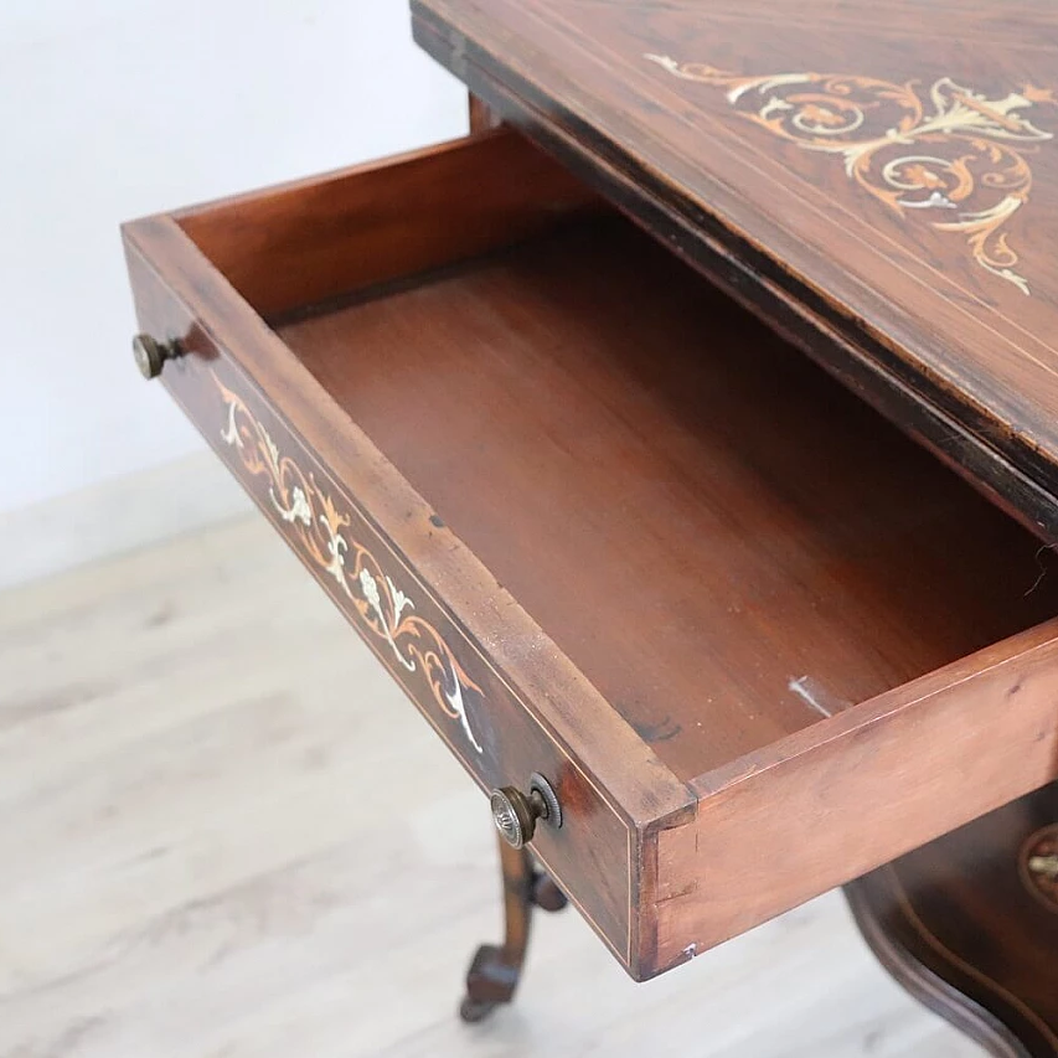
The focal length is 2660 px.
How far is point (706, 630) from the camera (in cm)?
109.2
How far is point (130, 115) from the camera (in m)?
1.649
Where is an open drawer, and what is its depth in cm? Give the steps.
Pixel: (617, 537)
Opposite edges: (187, 211), (990, 808)
Size in the image = √((990 − 187)² + (808 − 211)²) = 1001 px
Actual size ≈ 42.0 cm
Depth = focal length × actual size / size in the image = 2660 × 42.0 / 1001 = 111.6 cm
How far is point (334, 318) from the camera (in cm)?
126.0
